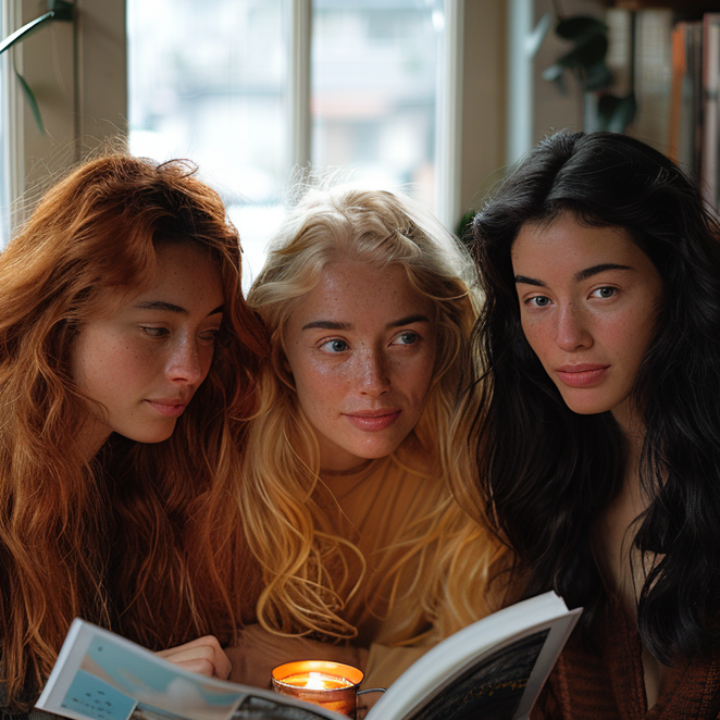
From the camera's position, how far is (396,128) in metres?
2.32

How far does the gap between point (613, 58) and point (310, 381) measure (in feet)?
3.79

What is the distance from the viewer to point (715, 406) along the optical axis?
4.12 feet

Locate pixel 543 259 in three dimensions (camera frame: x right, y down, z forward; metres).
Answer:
(0.21, -0.11, 1.28)

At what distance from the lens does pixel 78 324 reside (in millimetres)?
1253

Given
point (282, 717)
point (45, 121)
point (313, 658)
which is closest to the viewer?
point (282, 717)

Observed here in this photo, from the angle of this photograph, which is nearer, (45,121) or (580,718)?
(580,718)

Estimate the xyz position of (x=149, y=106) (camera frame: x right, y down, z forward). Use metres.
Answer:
(-0.39, -0.48, 2.16)

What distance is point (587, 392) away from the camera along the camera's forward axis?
1292mm

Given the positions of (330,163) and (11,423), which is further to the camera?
(330,163)

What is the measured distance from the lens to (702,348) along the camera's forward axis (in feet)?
4.09

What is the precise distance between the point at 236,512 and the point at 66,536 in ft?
0.90

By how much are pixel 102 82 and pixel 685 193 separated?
3.97 feet

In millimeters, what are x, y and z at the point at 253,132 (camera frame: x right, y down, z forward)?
(-206, -441, 2226)

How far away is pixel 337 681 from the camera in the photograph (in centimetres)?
112

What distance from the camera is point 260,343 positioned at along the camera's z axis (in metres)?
1.42

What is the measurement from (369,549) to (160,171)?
616mm

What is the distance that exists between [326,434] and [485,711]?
20.0 inches

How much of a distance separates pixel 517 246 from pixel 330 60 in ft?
3.48

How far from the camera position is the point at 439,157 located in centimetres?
236

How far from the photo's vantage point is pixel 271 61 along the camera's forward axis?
2.22 metres

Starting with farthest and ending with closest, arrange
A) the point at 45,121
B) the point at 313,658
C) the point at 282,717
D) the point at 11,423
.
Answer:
the point at 45,121, the point at 313,658, the point at 11,423, the point at 282,717

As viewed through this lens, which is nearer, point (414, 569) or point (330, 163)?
point (414, 569)
